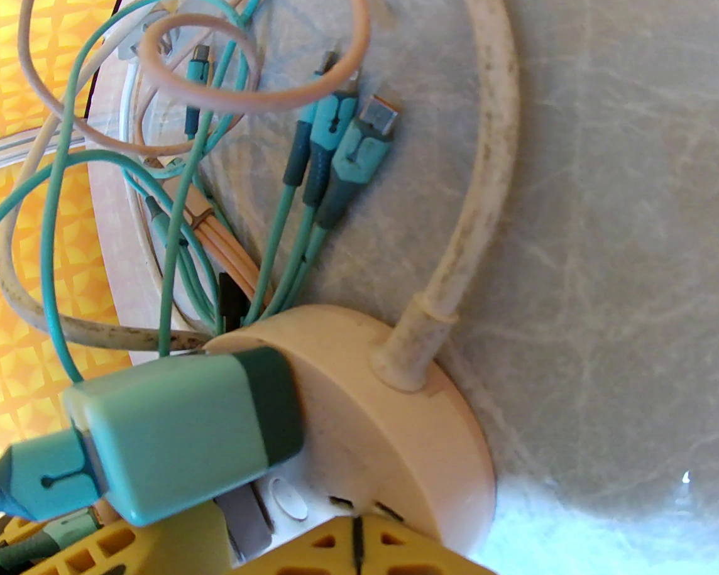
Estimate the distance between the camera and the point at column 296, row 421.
9 centimeters
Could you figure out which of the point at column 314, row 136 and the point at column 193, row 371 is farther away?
the point at column 314, row 136
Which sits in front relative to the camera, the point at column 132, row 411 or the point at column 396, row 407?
the point at column 132, row 411
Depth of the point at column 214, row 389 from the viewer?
7 centimeters
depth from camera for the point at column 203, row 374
8 centimeters
